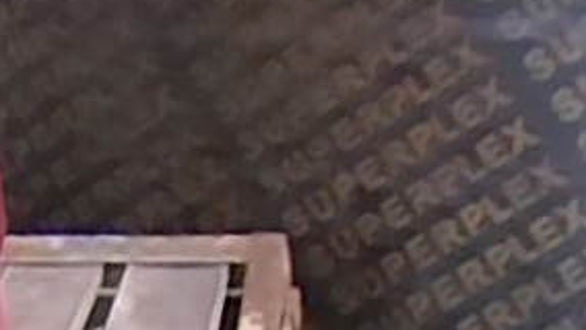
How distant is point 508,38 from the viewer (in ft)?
4.396

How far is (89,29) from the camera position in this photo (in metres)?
1.366

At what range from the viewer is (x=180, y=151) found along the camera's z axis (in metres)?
1.337

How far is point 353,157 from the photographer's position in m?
1.334

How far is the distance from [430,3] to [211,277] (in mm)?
686

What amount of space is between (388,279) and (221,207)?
0.194 metres

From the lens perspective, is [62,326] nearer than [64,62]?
Yes

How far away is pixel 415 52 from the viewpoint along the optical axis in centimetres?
133.7

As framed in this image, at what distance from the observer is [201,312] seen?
2.230ft

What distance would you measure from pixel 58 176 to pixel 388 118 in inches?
14.22

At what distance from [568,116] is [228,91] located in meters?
0.353

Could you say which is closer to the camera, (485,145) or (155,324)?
(155,324)

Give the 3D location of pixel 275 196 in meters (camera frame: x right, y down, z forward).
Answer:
(-0.019, 0.034, 1.341)

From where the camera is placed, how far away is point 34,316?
664 millimetres

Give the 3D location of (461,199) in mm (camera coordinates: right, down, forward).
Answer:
(175, 35, 1329)

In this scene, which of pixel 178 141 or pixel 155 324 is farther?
pixel 178 141

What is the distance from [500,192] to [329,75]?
0.705ft

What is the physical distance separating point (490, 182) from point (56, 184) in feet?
1.521

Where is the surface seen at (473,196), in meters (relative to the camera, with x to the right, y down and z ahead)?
(0.187, 0.033, 1.328)

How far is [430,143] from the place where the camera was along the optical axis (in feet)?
4.386

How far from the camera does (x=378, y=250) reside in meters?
1.336
